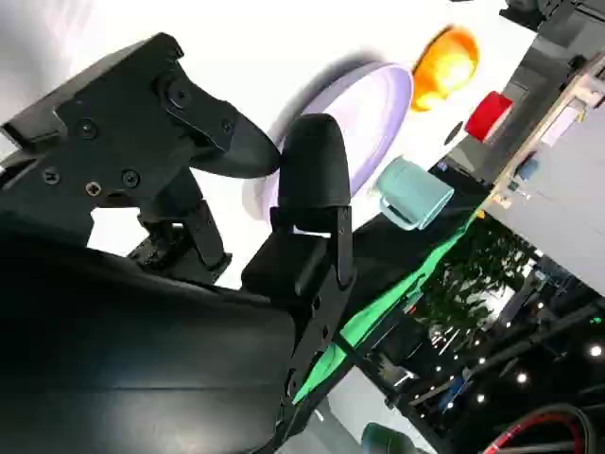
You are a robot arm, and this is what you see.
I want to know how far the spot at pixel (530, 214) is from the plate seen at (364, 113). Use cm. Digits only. 248.5
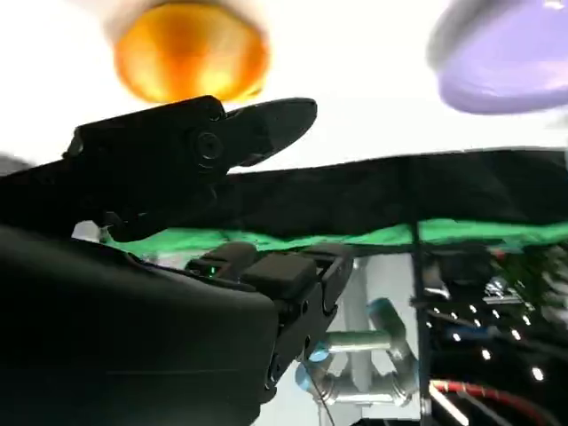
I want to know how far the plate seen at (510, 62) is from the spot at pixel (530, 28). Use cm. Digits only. 3.5
